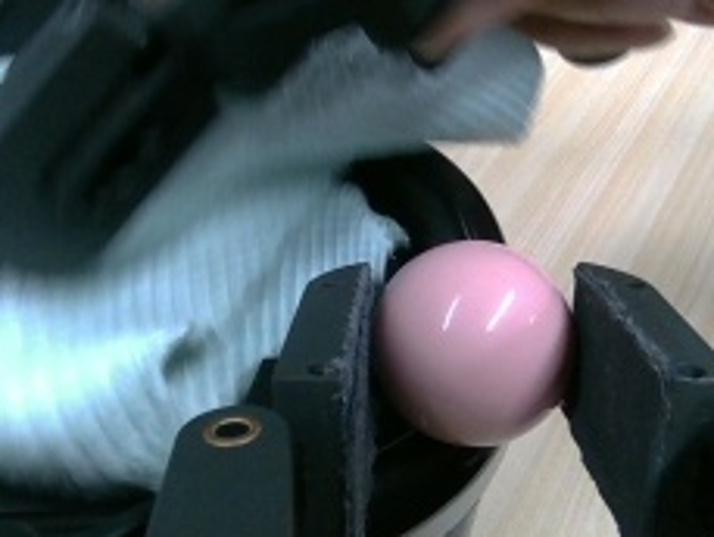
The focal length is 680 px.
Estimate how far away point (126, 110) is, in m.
0.093
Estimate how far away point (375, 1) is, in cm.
8.4
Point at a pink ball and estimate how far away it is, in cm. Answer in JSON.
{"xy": [472, 338], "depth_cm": 8.9}
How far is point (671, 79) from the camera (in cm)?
38.3
